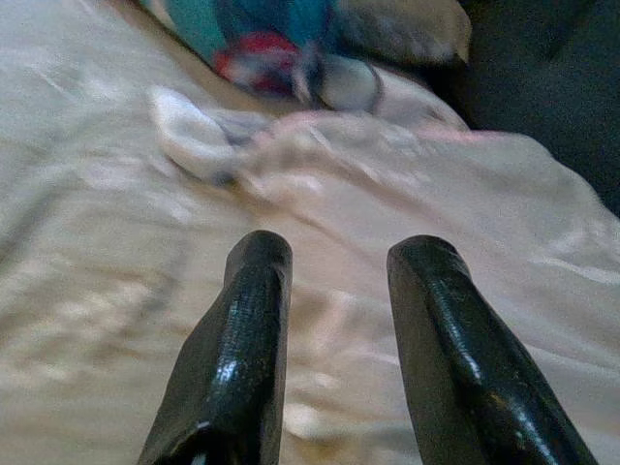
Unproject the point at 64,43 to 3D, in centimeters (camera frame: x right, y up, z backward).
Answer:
(-33.8, 25.8, -52.0)

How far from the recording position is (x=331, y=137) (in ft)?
1.19

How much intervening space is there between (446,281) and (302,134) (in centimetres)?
29.8

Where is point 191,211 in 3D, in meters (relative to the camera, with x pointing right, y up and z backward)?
(-0.115, 0.020, -0.364)

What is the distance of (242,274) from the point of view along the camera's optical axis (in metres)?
0.07

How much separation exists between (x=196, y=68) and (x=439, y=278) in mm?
585

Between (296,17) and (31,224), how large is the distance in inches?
15.14

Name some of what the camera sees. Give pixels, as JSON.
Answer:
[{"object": "small white sock", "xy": [194, 136]}]

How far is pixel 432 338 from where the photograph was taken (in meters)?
0.07

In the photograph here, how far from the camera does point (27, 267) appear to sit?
1.014 ft

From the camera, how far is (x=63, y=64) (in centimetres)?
49.2

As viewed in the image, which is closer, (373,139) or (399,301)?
(399,301)

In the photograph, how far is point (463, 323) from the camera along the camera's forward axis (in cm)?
6.5

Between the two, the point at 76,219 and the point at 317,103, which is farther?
the point at 317,103

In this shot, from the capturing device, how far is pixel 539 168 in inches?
15.09

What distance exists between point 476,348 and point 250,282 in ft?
0.13

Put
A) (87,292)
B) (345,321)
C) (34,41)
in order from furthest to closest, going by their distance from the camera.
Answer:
(34,41), (87,292), (345,321)

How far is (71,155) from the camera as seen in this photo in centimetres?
39.9
